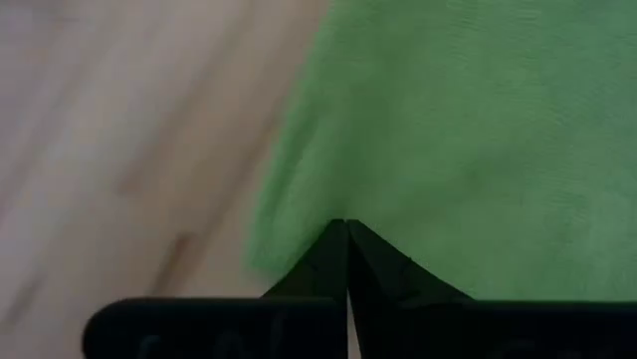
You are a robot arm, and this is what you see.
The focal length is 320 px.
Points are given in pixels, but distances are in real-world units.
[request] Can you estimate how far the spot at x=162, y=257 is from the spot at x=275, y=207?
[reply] Close to 41 millimetres.
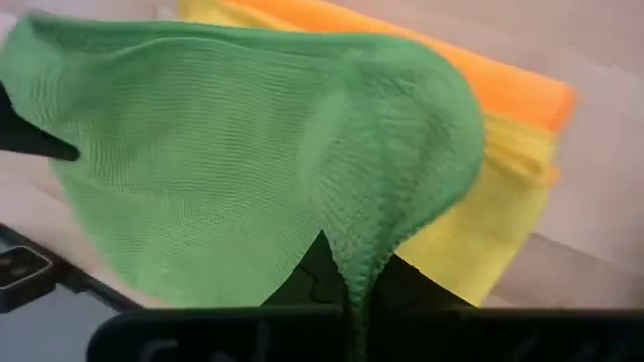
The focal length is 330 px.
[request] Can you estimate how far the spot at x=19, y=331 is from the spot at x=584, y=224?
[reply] Close to 500 millimetres.
